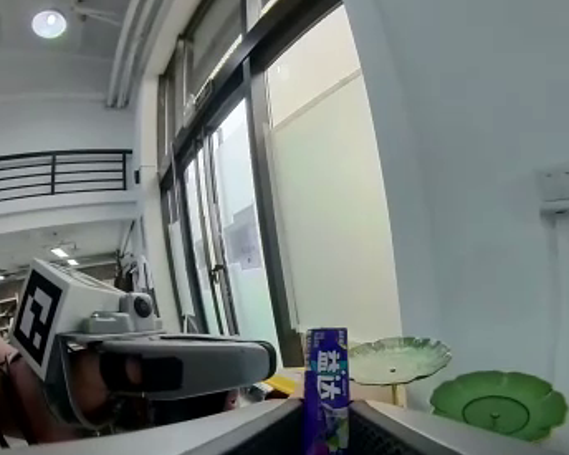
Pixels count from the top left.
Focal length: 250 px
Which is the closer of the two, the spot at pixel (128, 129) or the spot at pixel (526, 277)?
The spot at pixel (526, 277)
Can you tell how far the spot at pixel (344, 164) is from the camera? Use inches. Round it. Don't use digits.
Forty-five inches
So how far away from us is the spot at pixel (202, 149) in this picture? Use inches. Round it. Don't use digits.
Ninety-four inches
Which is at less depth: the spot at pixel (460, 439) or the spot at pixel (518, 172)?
The spot at pixel (460, 439)
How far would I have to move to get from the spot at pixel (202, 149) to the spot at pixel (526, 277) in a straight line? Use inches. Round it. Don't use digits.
Ninety-nine inches
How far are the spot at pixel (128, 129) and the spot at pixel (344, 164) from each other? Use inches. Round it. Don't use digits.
Two hundred four inches
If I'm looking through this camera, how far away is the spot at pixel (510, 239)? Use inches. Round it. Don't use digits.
Fifteen inches
